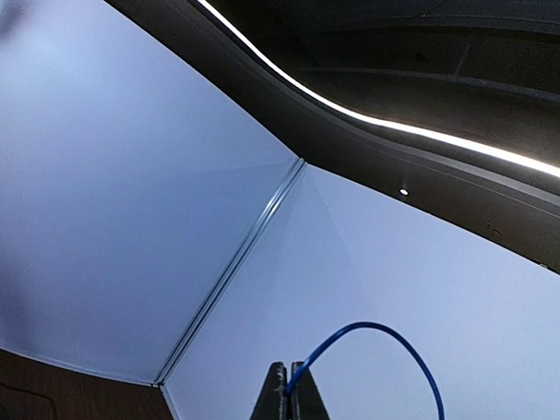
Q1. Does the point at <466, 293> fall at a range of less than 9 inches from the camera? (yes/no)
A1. no

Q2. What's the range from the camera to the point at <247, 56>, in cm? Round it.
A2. Depth: 320 centimeters.

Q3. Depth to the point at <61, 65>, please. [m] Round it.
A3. Its depth is about 0.53 meters.

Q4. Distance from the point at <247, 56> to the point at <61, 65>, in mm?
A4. About 3011 millimeters.

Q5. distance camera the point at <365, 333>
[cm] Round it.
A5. The camera is 63 centimeters from the point at <365, 333>.

